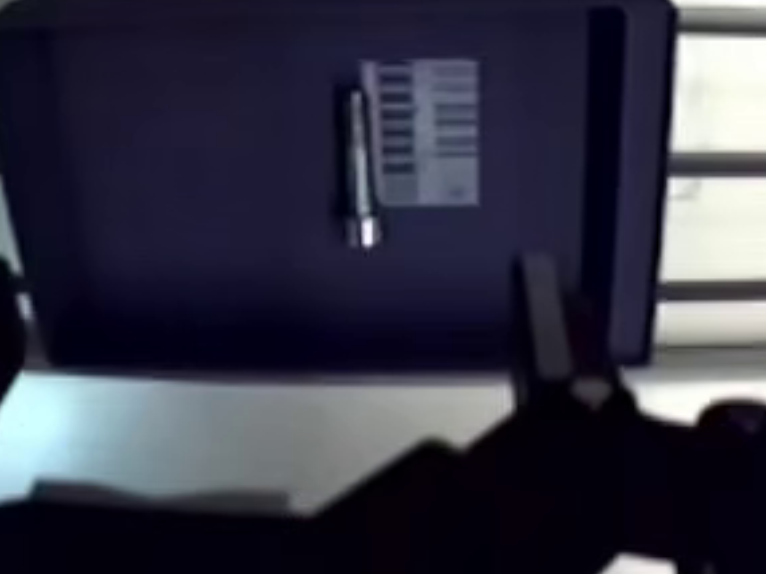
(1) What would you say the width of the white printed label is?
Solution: Around 3.3 centimetres
